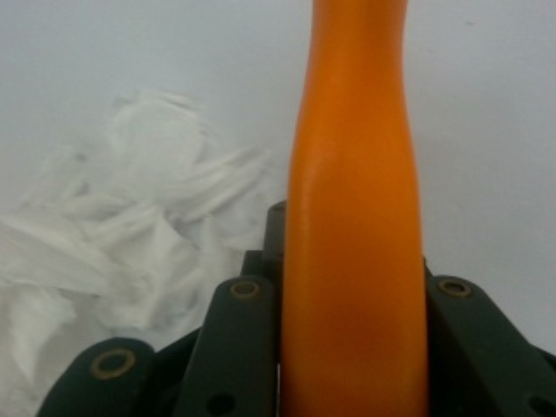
Is pixel 461,287 at less than 10 cm from the camera? Write 1 for yes and 0 for no.
Answer: 1
Is pixel 49,167 nearer to the camera than pixel 440,94, or the other way round?
Answer: Pixel 440,94, by the look of it.
Pixel 132,65 or pixel 473,132, farther from camera?
Answer: Pixel 132,65 is more distant.
depth from camera for pixel 407,26
(in cm)
Answer: Depth: 13.3 cm.
